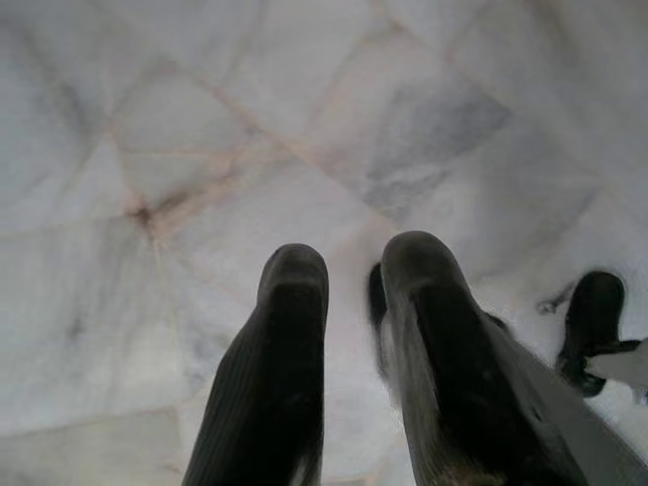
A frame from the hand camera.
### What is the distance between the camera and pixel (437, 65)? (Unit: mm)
That's 629mm.

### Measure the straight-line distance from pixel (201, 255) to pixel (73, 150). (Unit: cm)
Estimated: 26.3cm.

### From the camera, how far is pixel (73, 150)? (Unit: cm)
Roughly 64.6cm from the viewpoint.

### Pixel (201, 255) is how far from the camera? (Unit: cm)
Roughly 64.9cm from the viewpoint.

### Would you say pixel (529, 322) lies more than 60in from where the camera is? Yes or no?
No

